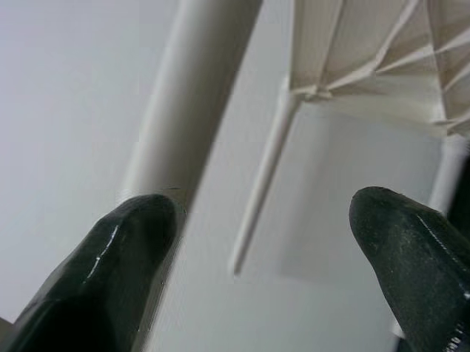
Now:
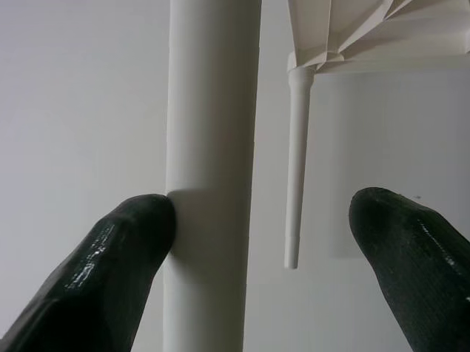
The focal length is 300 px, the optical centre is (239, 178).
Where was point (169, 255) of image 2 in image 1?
on the gripper
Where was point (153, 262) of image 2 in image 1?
on the gripper
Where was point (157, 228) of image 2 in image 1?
on the gripper
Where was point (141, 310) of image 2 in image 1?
on the gripper
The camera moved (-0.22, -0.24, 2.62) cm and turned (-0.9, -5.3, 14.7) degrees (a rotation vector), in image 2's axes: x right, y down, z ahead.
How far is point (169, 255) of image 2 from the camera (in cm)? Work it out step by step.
In image 1: it moves with the camera, so can't triangulate
Depth ≈ 9.5 cm
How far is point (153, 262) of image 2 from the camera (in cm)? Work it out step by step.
In image 1: it moves with the camera, so can't triangulate
Depth ≈ 8.0 cm
